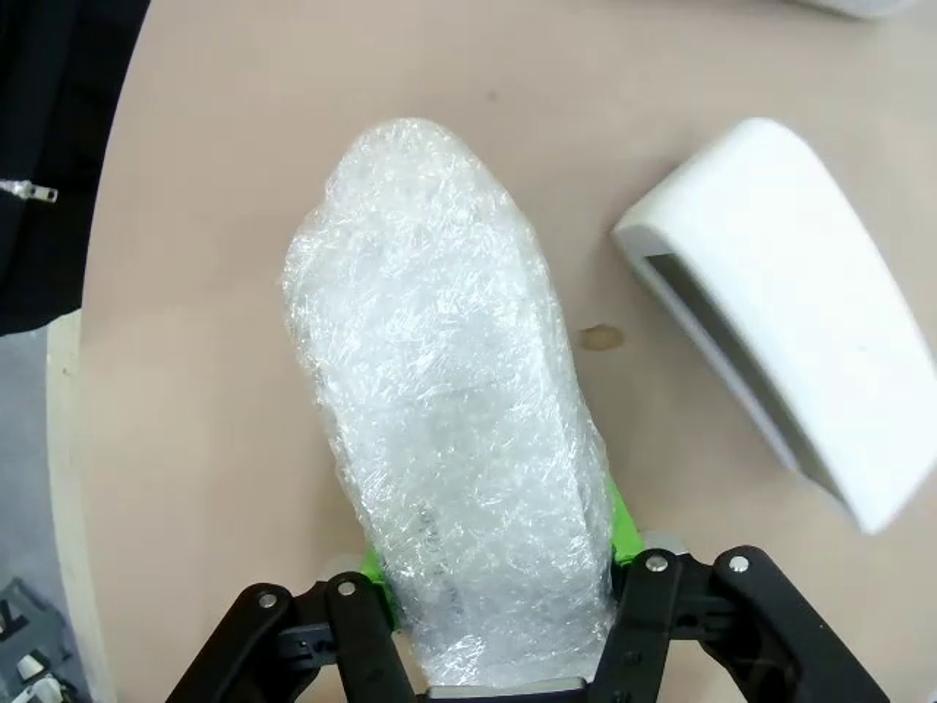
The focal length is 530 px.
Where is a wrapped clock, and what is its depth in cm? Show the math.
Position in the image: (448, 382)
Edges: (334, 452), (574, 372)
Size in pixels = √((574 − 334)² + (452 − 372)²) = 253 px
Physical size ≈ 5.1 cm
Depth = focal length × physical size ÷ size in pixels = 530 × 5.1 ÷ 253 = 10.7 cm
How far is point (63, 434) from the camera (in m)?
1.303
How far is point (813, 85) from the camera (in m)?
0.164
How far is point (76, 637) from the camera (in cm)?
148.9
